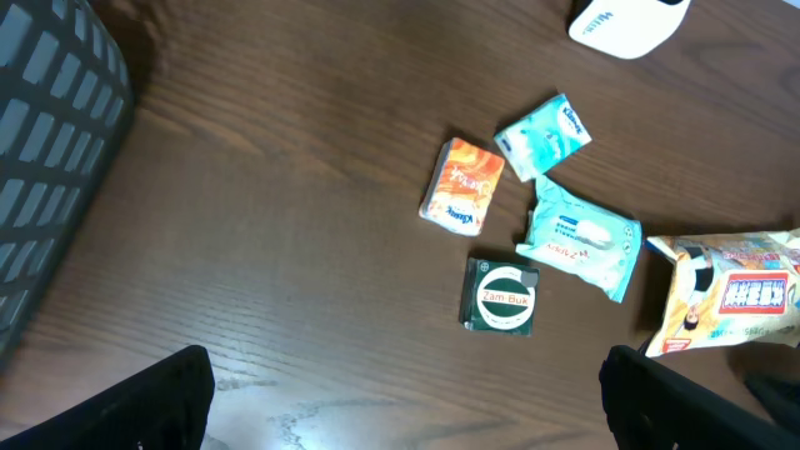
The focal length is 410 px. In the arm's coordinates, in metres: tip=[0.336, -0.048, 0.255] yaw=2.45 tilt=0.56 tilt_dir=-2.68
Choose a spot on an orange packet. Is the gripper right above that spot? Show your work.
Orange packet: pixel (468, 170)
Where the gripper would land: (327, 280)
Error right in the image ≈ 0.117 m
Error up in the image ≈ 0.096 m
Image right, in the arm's axes = (cos(yaw), sin(yaw)) = (cos(2.45), sin(2.45)) = (-0.770, 0.638)
Image up, in the arm's axes = (-sin(yaw), cos(yaw)) = (-0.638, -0.770)
Move = error right * image right + error up * image up = 0.117 * (-0.770, 0.638) + 0.096 * (-0.638, -0.770) = (-0.151, 0.001) m
New position = tip + move = (0.336, -0.048) + (-0.151, 0.001) = (0.185, -0.047) m
Length of the move = sqrt((-0.151)^2 + 0.001^2) = 0.151 m
Lined up (within 0.02 m)? 0.151 >= 0.02, so no
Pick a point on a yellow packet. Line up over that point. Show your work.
Yellow packet: pixel (731, 300)
Where the gripper would land: (327, 280)
Error right in the image ≈ 0.381 m
Error up in the image ≈ -0.021 m
Image right, in the arm's axes = (cos(yaw), sin(yaw)) = (cos(2.45), sin(2.45)) = (-0.770, 0.638)
Image up, in the arm's axes = (-sin(yaw), cos(yaw)) = (-0.638, -0.770)
Move = error right * image right + error up * image up = 0.381 * (-0.770, 0.638) + (-0.021) * (-0.638, -0.770) = (-0.280, 0.259) m
New position = tip + move = (0.336, -0.048) + (-0.280, 0.259) = (0.056, 0.211) m
Length of the move = sqrt((-0.280)^2 + 0.259^2) = 0.381 m
Already lined up (within 0.02 m)? 0.381 >= 0.02, so no
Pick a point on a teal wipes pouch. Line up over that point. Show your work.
Teal wipes pouch: pixel (584, 239)
Where the gripper would land: (327, 280)
Error right in the image ≈ 0.228 m
Error up in the image ≈ 0.037 m
Image right, in the arm's axes = (cos(yaw), sin(yaw)) = (cos(2.45), sin(2.45)) = (-0.770, 0.638)
Image up, in the arm's axes = (-sin(yaw), cos(yaw)) = (-0.638, -0.770)
Move = error right * image right + error up * image up = 0.228 * (-0.770, 0.638) + 0.037 * (-0.638, -0.770) = (-0.199, 0.117) m
New position = tip + move = (0.336, -0.048) + (-0.199, 0.117) = (0.137, 0.069) m
Length of the move = sqrt((-0.199)^2 + 0.117^2) = 0.231 m
Already lined up (within 0.02 m)? 0.231 >= 0.02, so no
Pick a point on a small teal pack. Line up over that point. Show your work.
Small teal pack: pixel (538, 143)
Where the gripper would land: (327, 280)
Error right in the image ≈ 0.183 m
Error up in the image ≈ 0.123 m
Image right, in the arm's axes = (cos(yaw), sin(yaw)) = (cos(2.45), sin(2.45)) = (-0.770, 0.638)
Image up, in the arm's axes = (-sin(yaw), cos(yaw)) = (-0.638, -0.770)
Move = error right * image right + error up * image up = 0.183 * (-0.770, 0.638) + 0.123 * (-0.638, -0.770) = (-0.219, 0.022) m
New position = tip + move = (0.336, -0.048) + (-0.219, 0.022) = (0.117, -0.026) m
Length of the move = sqrt((-0.219)^2 + 0.022^2) = 0.220 m
Already lined up (within 0.02 m)? 0.220 >= 0.02, so no
